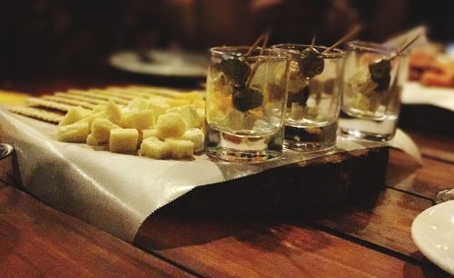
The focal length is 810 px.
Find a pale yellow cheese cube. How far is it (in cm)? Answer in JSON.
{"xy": [138, 119], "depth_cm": 52.3}
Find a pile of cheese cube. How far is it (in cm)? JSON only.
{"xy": [141, 126], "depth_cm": 52.4}
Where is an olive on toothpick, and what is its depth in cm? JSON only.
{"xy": [385, 68], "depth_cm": 57.2}
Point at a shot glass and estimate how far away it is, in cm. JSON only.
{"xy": [245, 104], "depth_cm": 49.4}
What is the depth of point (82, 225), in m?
0.47
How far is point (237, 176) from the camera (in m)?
0.48
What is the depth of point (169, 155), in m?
0.50
